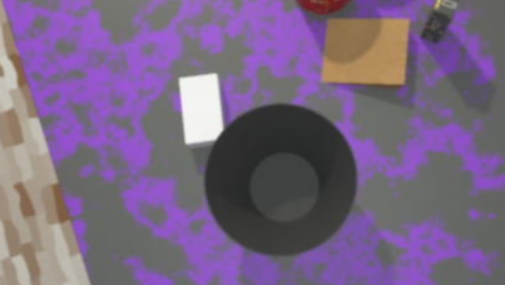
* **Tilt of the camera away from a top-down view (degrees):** 11°
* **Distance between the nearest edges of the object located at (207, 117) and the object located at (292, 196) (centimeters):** 2.7 centimetres
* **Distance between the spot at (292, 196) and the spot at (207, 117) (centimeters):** 13.9 centimetres
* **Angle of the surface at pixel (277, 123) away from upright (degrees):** 25°
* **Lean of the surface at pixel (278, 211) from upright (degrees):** 90°
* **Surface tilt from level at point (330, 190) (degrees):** 63°
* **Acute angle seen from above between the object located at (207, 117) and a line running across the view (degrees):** 83°
